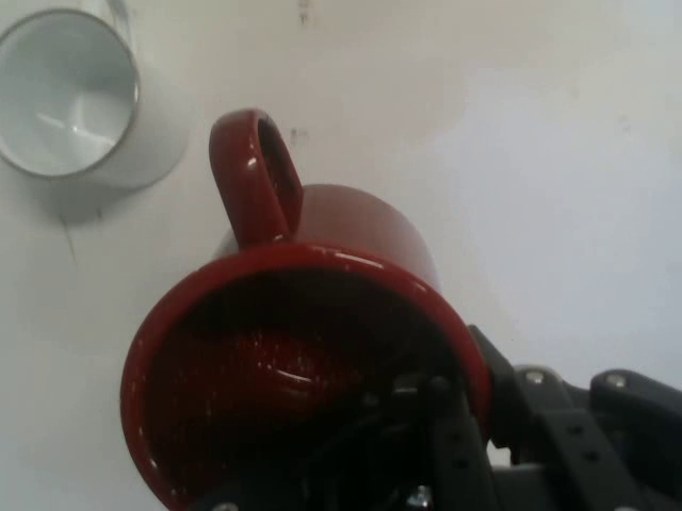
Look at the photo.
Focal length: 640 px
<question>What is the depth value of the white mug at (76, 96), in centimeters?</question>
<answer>39.4 cm</answer>
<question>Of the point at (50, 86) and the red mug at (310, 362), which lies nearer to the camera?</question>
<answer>the red mug at (310, 362)</answer>
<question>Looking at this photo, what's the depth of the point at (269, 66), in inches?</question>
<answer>15.4 in</answer>
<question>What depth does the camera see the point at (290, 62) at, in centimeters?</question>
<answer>38.9 cm</answer>
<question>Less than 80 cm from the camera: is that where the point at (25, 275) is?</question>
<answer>yes</answer>
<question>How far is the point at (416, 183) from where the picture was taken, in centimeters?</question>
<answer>38.0 cm</answer>
